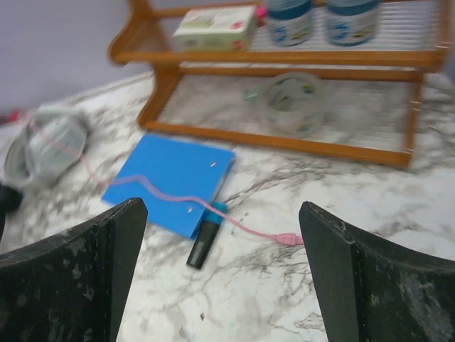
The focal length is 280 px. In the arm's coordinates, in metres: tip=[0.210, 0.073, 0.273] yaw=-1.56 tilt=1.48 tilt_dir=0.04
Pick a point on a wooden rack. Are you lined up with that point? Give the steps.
Wooden rack: pixel (403, 60)
Going straight down, the gripper lands at: (284, 299)
Error right in the image ~ 0.178 m
Error up in the image ~ 0.209 m
Image right, in the arm's axes = (cos(yaw), sin(yaw)) = (cos(-1.56), sin(-1.56)) = (0.011, -1.000)
Image up, in the arm's axes = (-sin(yaw), cos(yaw)) = (1.000, 0.011)
Move = error right * image right + error up * image up = 0.178 * (0.011, -1.000) + 0.209 * (1.000, 0.011) = (0.211, -0.176) m
Goal = tip + move = (0.210, 0.073) + (0.211, -0.176) = (0.421, -0.103) m
Distance to move = sqrt(0.211**2 + (-0.176)**2) = 0.275 m
Lined up (within 0.02 m)? 0.275 >= 0.02, so no
